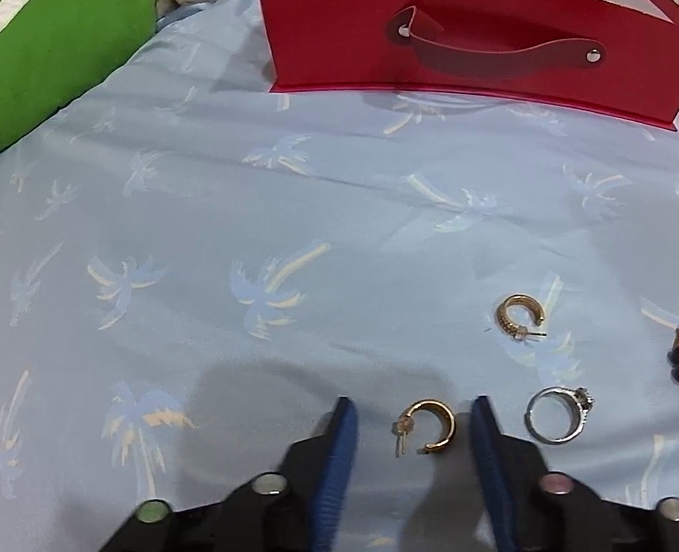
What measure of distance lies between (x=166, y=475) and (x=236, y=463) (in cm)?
2.8

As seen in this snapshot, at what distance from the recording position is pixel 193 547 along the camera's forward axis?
6.7 cm

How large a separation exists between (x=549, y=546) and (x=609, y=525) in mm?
12

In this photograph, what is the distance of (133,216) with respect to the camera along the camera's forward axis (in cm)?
20.4

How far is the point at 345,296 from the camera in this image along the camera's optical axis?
15.7 centimetres

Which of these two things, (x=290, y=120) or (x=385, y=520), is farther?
(x=290, y=120)

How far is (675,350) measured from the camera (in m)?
0.122

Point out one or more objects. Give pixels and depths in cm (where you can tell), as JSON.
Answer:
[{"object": "green cushion", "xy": [17, 58]}, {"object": "silver ring", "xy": [556, 414]}, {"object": "gold hoop earring", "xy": [430, 426]}, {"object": "red box", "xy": [477, 31], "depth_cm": 21.9}]

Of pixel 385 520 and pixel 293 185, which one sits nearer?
pixel 385 520

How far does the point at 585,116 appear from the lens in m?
0.238

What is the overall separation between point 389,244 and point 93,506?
162 millimetres

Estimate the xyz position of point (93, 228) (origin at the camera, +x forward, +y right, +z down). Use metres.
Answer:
(0.204, -0.145, -0.029)

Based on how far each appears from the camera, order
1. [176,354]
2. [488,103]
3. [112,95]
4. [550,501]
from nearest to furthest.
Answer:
[550,501], [176,354], [488,103], [112,95]

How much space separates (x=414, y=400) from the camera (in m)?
0.128

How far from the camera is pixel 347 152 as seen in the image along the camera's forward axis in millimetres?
218

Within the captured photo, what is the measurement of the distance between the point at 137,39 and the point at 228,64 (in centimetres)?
20.2

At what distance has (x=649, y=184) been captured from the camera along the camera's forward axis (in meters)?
0.190

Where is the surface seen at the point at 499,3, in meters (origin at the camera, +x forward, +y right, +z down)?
(0.198, 0.090, -0.174)
